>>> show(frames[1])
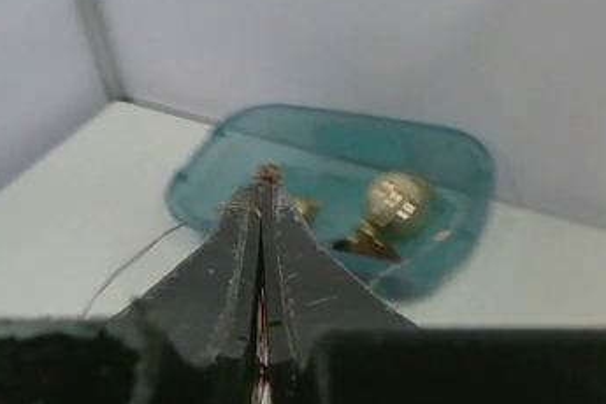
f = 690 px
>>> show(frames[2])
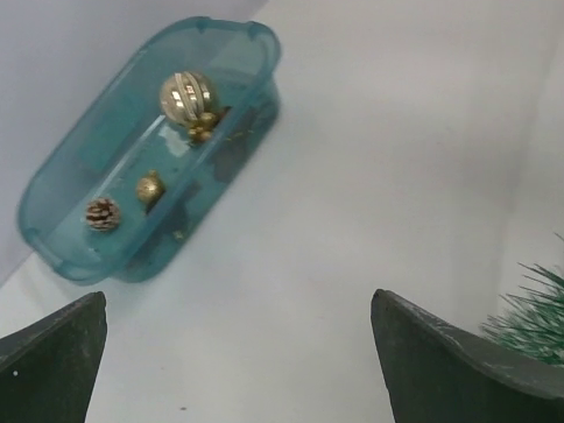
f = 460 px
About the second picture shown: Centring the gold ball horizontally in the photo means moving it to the right.
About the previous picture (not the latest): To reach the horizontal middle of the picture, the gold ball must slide left.
